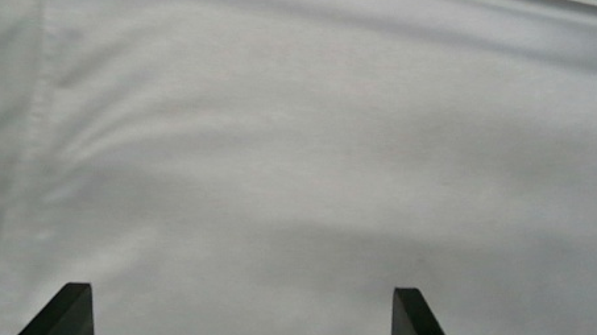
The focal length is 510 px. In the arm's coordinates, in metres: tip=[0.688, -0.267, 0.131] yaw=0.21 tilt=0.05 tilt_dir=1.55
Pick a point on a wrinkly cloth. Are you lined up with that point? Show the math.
Wrinkly cloth: pixel (247, 124)
Spot straight below the gripper: (255, 216)
Gap right in the picture ~ -0.004 m
Gap up in the picture ~ 0.054 m
Picture right, in the arm's axes = (cos(yaw), sin(yaw)) = (cos(0.21), sin(0.21)) = (0.978, 0.208)
Picture up, in the arm's axes = (-sin(yaw), cos(yaw)) = (-0.208, 0.978)
Move = gap right * picture right + gap up * picture up = -0.004 * (0.978, 0.208) + 0.054 * (-0.208, 0.978) = (-0.015, 0.052) m
Goal = tip + move = (0.688, -0.267) + (-0.015, 0.052) = (0.673, -0.215) m
Distance to move = sqrt((-0.015)**2 + 0.052**2) = 0.054 m
Lined up (within 0.02 m)? 0.054 >= 0.02, so no
